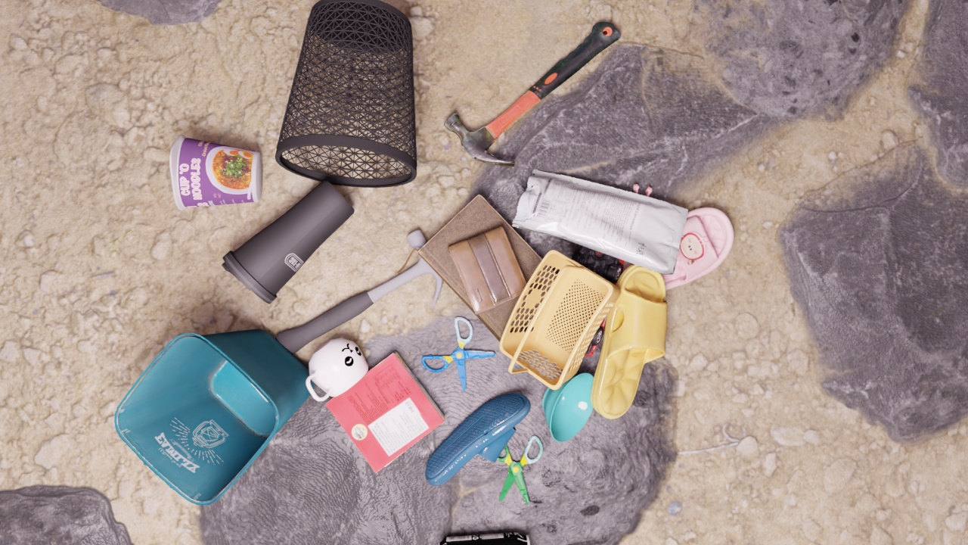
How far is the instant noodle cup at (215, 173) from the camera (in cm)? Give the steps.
Edges: (169, 171), (261, 171)
Actual size parallel to the image plane ≈ 15.0 cm
Size in the image = 261 − 169 = 92 px
Focal length ≈ 690 px
Distance from the camera = focal length × actual size ÷ size in the image = 690 × 15.0 ÷ 92 = 112.5 cm
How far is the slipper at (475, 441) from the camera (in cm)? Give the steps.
Edges: (432, 485), (523, 394)
Actual size parallel to the image plane ≈ 20.9 cm
Size in the image = √((523 − 432)² + (485 − 394)²) = 129 px
Distance from the camera = focal length × actual size ÷ size in the image = 690 × 20.9 ÷ 129 = 111.8 cm
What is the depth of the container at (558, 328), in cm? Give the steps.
Edges: (573, 260), (512, 373)
Actual size parallel to the image plane ≈ 19.7 cm
Size in the image = √((573 − 512)² + (373 − 260)²) = 128 px
Distance from the camera = focal length × actual size ÷ size in the image = 690 × 19.7 ÷ 128 = 106.2 cm
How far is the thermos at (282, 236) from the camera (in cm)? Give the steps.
Edges: (333, 185), (242, 283)
Actual size parallel to the image plane ≈ 22.0 cm
Size in the image = √((333 − 242)² + (283 − 185)²) = 134 px
Distance from the camera = focal length × actual size ÷ size in the image = 690 × 22.0 ÷ 134 = 113.3 cm
